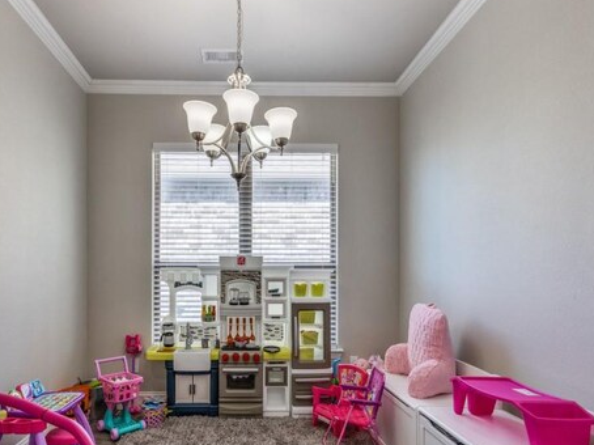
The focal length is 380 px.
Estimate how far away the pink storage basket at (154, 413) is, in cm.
326.8
